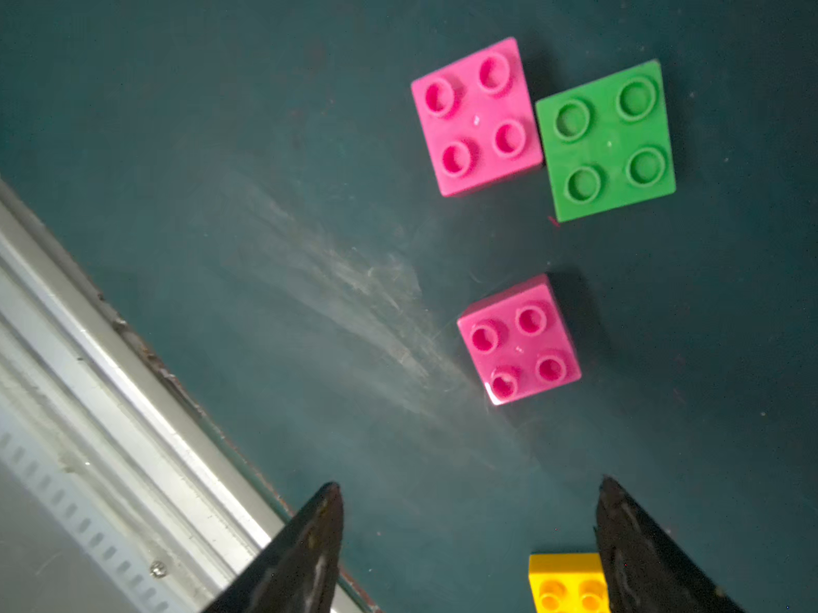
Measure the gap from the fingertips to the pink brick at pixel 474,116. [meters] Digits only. 0.104
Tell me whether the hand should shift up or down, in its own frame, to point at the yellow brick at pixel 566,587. down
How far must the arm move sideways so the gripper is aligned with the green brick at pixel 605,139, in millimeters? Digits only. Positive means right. +41
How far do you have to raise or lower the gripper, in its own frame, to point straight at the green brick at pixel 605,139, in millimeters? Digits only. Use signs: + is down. -84
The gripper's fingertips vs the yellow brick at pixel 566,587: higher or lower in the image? higher
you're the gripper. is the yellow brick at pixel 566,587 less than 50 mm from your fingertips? nope
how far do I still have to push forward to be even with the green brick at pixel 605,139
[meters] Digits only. 0.044
